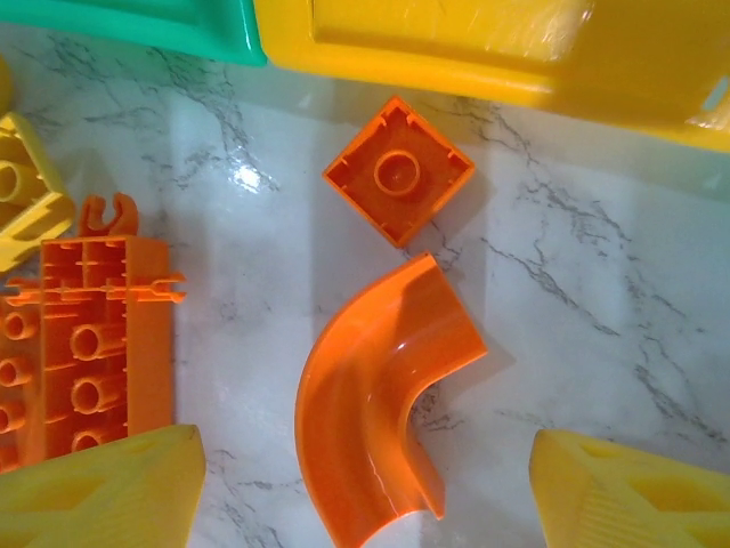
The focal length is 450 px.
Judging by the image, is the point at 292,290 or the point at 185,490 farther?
the point at 292,290

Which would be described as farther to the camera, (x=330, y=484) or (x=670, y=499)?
(x=330, y=484)

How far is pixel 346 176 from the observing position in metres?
0.133

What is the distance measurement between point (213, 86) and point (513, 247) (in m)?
0.113

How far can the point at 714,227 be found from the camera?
4.85 inches

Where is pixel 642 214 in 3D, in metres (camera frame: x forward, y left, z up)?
(0.127, -0.079, 0.018)

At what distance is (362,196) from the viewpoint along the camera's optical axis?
0.132 metres

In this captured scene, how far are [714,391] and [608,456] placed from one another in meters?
0.071

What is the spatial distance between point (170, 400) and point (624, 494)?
13.2cm

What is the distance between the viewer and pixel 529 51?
3.84 inches

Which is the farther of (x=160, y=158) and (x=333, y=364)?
(x=160, y=158)

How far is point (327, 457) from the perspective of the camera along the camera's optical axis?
0.425 feet

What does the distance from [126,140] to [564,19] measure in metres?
0.143

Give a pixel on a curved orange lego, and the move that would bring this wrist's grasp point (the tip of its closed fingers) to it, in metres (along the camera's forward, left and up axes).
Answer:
[371,400], offset (0.040, -0.001, 0.000)

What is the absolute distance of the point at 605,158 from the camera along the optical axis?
12.9cm

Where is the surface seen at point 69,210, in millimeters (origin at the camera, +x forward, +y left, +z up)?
(148, 98, 22)

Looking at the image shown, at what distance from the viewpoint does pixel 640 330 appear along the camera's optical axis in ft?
0.414

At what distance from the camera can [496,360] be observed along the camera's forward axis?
0.438ft
